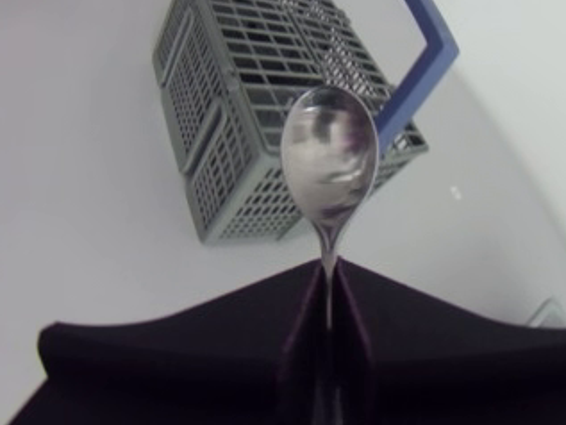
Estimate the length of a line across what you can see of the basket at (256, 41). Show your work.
Real span ≈ 17.7 cm
Opposite edges: (168, 126), (356, 38)
Span in pixels = √((356 − 168)² + (126 − 38)²) = 208 px
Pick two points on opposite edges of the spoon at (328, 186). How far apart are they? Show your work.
Real span ≈ 2.5 cm
Opposite edges: (288, 186), (372, 186)
Span in pixels = 372 − 288 = 84 px
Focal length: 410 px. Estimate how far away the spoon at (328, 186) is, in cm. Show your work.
Depth = focal length × real span ÷ span in pixels = 410 × 2.5 ÷ 84 = 12.2 cm
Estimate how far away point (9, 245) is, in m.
0.20
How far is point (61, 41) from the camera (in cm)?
31.5
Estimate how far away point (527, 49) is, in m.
0.70
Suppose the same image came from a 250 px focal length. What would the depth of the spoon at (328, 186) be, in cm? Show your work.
Depth = focal length × real span ÷ span in pixels = 250 × 2.5 ÷ 84 = 7.4 cm
